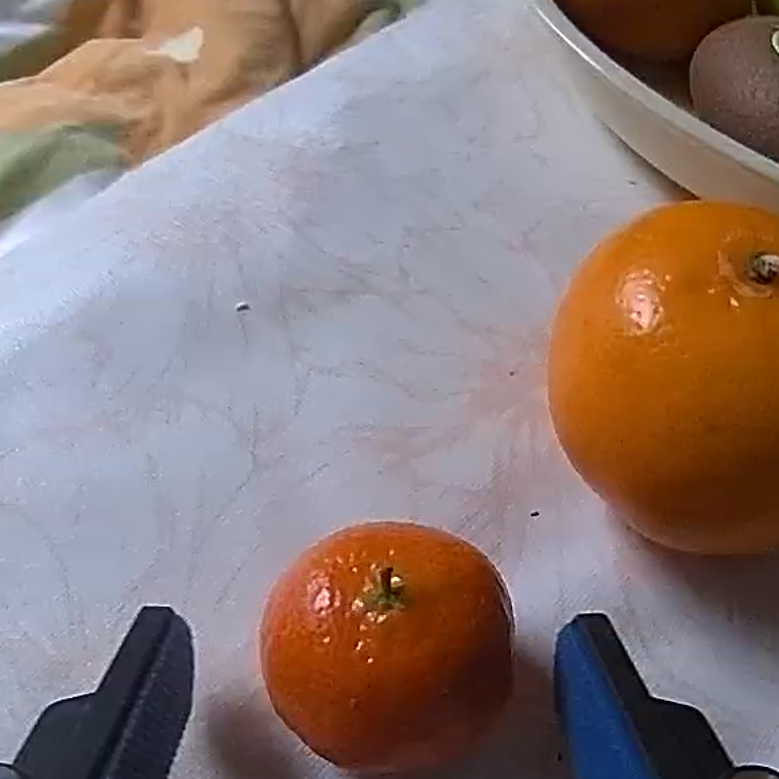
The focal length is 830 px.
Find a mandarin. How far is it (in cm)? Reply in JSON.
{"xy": [388, 666], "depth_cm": 10.2}
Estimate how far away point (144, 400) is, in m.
0.157
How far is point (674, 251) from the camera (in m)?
0.118
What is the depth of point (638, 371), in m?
0.115
